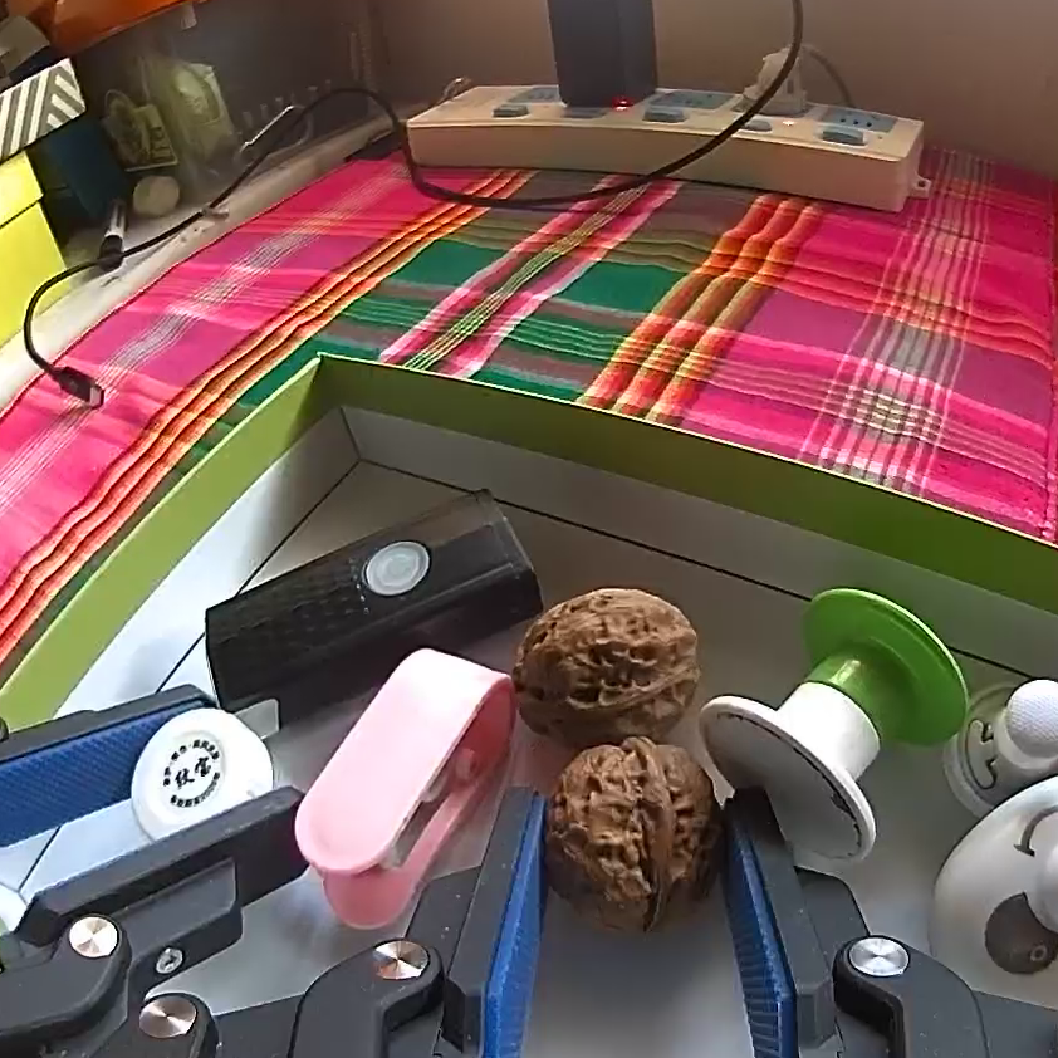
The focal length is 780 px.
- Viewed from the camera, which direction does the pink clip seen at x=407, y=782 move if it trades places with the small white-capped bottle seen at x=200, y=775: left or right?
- left
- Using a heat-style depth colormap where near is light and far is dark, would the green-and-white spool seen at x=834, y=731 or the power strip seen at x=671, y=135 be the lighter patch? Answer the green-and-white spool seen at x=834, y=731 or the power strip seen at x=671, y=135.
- the green-and-white spool
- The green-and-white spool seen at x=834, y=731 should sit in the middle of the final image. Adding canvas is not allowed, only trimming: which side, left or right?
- left
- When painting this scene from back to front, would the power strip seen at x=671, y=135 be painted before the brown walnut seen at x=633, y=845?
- yes
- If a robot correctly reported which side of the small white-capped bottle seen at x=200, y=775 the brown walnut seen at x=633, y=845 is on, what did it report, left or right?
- right
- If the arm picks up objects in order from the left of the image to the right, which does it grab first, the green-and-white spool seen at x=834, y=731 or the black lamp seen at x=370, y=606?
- the black lamp
